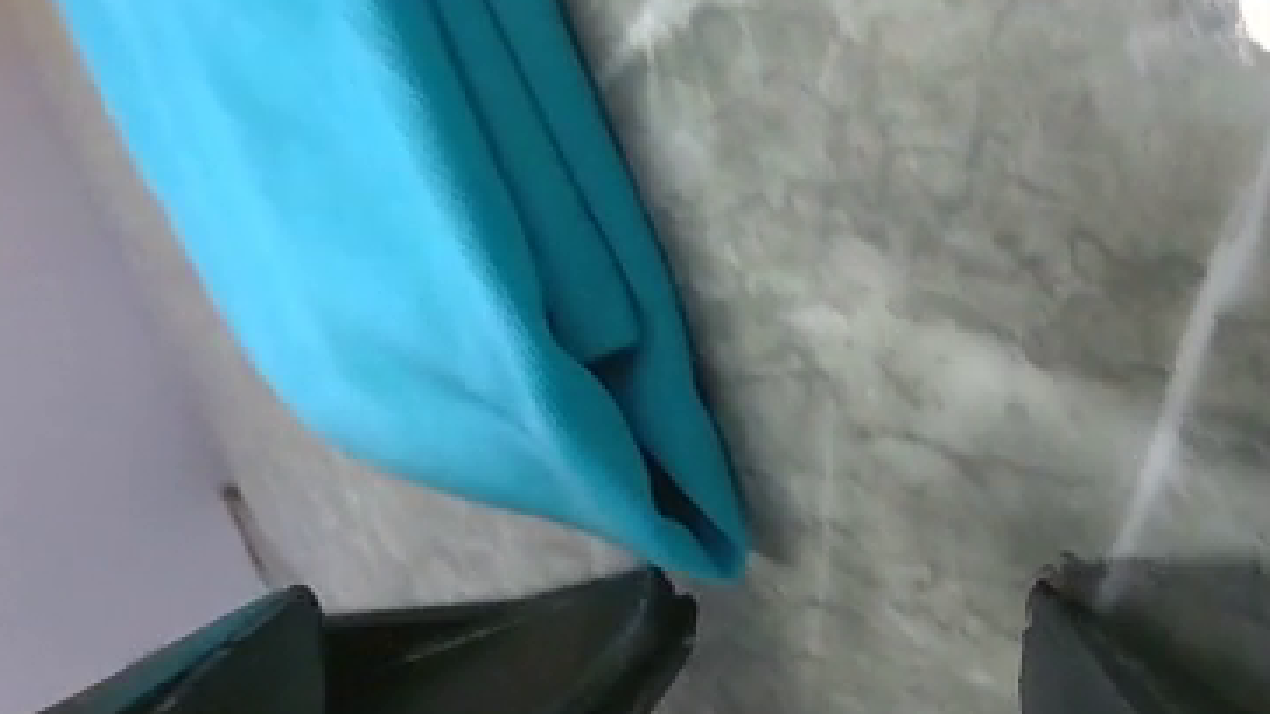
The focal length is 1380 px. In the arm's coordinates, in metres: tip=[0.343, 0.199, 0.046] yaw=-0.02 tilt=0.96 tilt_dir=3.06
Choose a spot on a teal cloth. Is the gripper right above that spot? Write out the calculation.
Teal cloth: at (397, 169)
Where the gripper would land: (909, 486)
Error right in the picture ≈ -0.078 m
Error up in the picture ≈ 0.009 m
Picture right, in the arm's axes = (cos(yaw), sin(yaw)) = (cos(-0.02), sin(-0.02)) = (1.000, -0.020)
Picture up, in the arm's axes = (-sin(yaw), cos(yaw)) = (0.020, 1.000)
Move = error right × picture right + error up × picture up = -0.078 × (1.000, -0.020) + 0.009 × (0.020, 1.000) = (-0.078, 0.011) m
New position = tip + move = (0.343, 0.199) + (-0.078, 0.011) = (0.265, 0.210) m
Length of the move = √((-0.078)² + 0.011²) = 0.079 m
Lined up (within 0.02 m)? 0.079 ≥ 0.02, so no
